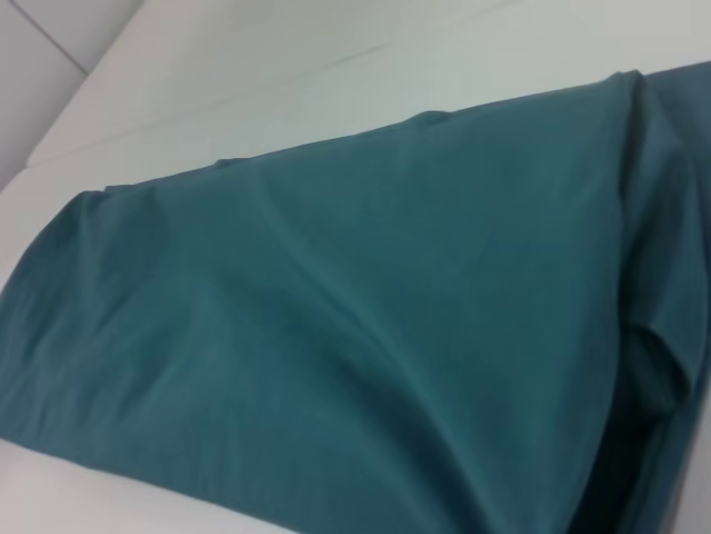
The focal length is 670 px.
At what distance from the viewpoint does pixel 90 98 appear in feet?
2.90

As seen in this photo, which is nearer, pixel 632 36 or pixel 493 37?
pixel 632 36

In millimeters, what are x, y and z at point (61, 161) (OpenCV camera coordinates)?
(-349, -126, 790)

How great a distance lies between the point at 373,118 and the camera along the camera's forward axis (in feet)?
1.45

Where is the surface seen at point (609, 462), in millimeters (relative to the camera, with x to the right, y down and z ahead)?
(77, 60, 211)

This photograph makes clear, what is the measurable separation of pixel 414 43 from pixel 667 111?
0.22m

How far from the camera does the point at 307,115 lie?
1.641 feet

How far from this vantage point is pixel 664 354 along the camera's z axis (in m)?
0.22

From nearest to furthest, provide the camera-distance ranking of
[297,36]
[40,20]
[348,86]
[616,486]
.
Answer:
[616,486], [348,86], [297,36], [40,20]

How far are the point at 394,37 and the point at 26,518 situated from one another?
0.40m

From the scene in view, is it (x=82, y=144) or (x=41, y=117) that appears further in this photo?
(x=41, y=117)

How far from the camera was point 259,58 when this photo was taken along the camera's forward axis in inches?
24.67

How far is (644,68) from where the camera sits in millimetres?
322

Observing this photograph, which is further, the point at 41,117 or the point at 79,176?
the point at 41,117

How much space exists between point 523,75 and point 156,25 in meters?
0.69

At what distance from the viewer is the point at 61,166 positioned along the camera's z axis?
30.74 inches

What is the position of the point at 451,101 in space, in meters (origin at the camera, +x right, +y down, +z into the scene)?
(0.053, -0.100, 0.400)

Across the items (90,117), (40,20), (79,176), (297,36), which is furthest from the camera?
(40,20)

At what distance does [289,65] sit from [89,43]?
1.858 ft

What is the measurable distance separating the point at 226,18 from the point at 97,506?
566mm

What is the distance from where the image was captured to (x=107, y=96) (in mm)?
846

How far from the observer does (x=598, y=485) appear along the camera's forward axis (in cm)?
20.8

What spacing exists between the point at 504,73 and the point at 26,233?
54.5cm
